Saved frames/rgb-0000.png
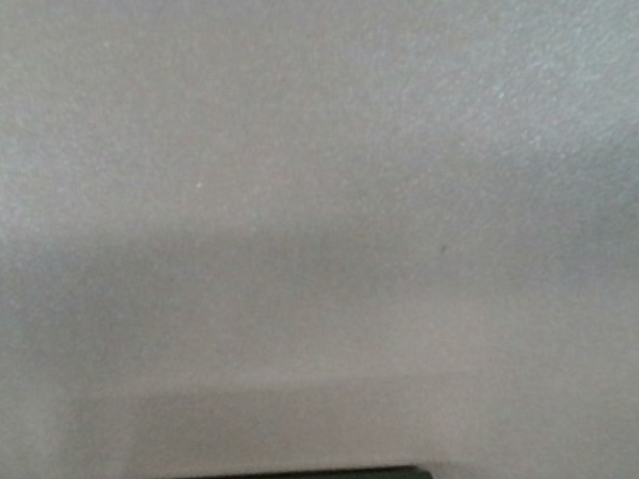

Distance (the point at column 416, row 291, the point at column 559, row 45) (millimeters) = 56
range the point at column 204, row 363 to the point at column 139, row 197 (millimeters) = 37
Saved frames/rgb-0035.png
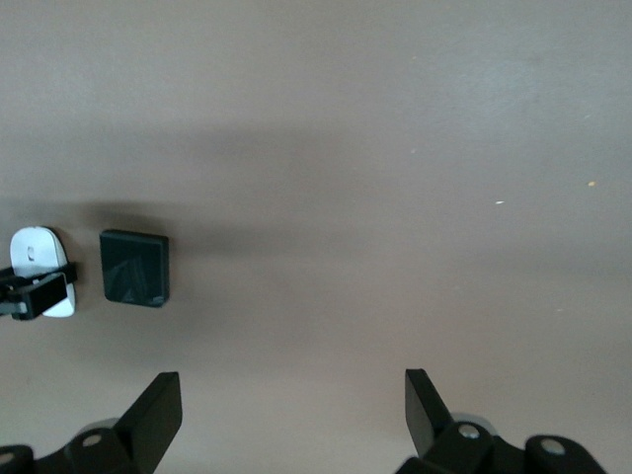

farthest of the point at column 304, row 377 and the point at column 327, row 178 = point at column 304, row 377
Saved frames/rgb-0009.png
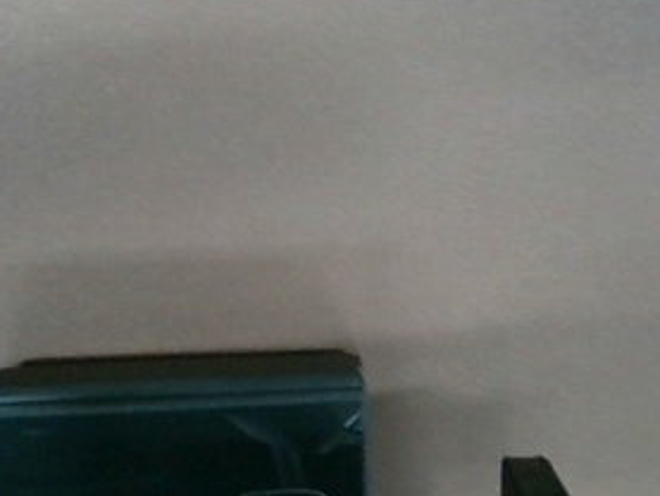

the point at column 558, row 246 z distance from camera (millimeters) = 173
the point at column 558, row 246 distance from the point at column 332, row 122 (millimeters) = 48
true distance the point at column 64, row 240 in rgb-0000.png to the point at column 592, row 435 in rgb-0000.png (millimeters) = 119
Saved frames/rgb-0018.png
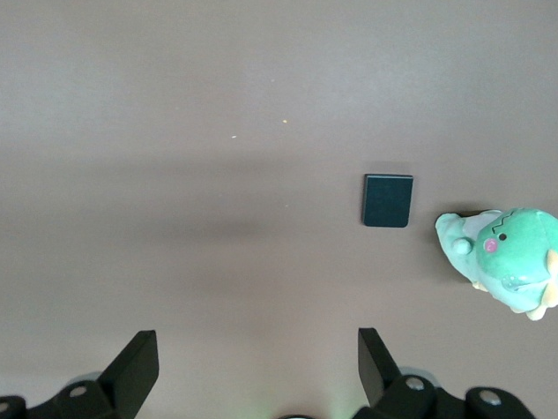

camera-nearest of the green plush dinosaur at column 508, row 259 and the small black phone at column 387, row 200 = green plush dinosaur
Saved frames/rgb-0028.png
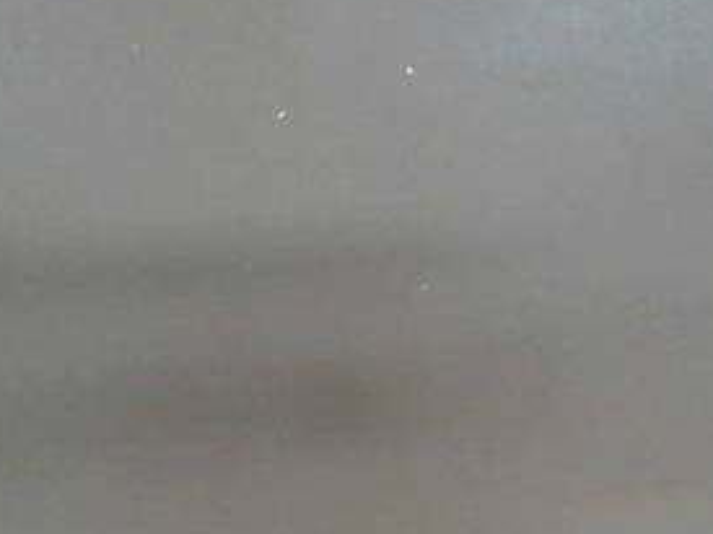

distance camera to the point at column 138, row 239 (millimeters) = 645
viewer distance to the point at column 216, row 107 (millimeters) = 623
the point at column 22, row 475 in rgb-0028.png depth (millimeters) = 687
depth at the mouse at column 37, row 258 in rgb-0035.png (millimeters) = 423
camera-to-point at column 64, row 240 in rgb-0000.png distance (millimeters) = 136
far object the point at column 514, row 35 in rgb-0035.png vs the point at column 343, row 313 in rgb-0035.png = point at column 343, row 313 in rgb-0035.png
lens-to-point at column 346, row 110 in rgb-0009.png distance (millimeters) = 165
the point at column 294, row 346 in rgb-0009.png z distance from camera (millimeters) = 178
